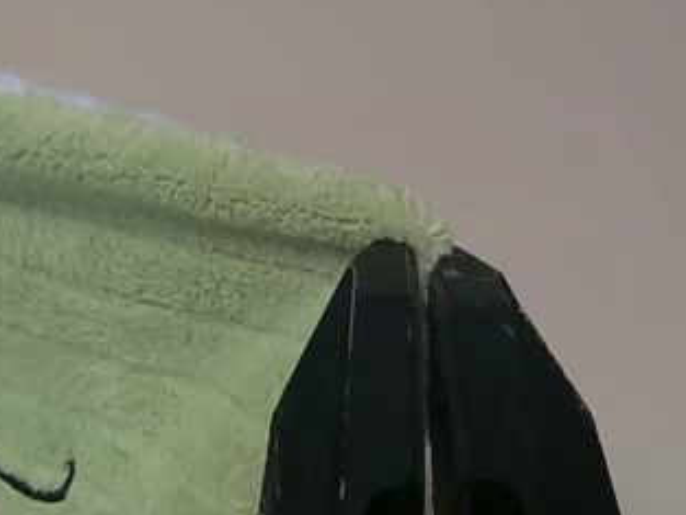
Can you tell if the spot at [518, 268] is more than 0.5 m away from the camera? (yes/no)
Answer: No.
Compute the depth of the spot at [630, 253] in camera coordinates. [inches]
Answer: I'd estimate 13.0 in.
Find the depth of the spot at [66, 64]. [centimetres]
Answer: Close to 36.1 cm.
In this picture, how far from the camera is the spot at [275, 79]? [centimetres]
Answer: That's 37.3 cm.
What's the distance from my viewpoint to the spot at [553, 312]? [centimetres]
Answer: Depth: 30.5 cm.
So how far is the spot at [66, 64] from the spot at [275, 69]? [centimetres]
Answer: About 8.9 cm apart.
